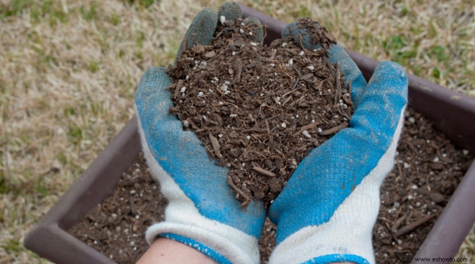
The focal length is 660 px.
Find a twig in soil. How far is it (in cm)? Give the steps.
Pixel: (414, 225)
Edge pixels: (396, 234), (436, 214)
Span in pixels = sqrt((436 - 396)**2 + (234 - 214)**2) = 45 px
Real span ~ 3.7 cm
Depth = focal length * real span / span in pixels = 660 * 3.7 / 45 = 54.3 cm
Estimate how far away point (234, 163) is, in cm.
46.9
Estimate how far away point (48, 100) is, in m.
0.702
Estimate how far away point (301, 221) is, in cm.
45.6
